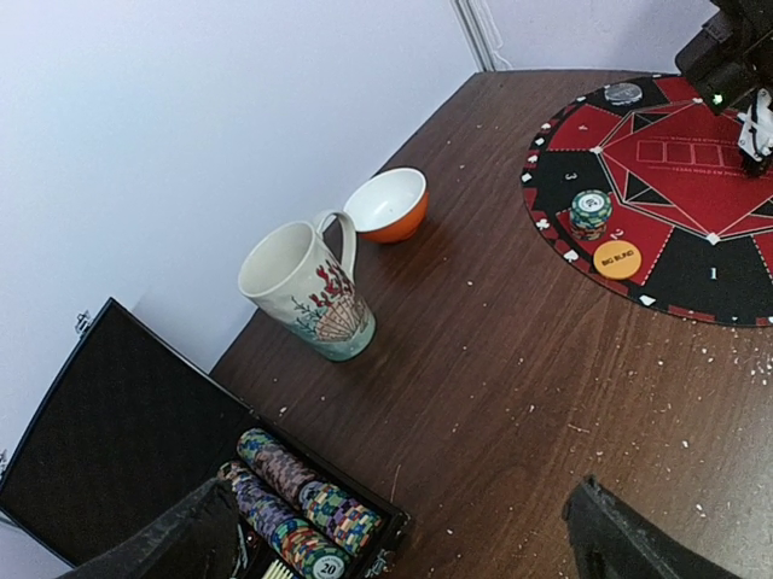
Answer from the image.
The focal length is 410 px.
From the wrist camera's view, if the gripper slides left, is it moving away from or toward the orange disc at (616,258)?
away from

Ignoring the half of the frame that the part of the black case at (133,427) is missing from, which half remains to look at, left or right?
left

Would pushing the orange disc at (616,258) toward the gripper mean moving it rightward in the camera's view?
no

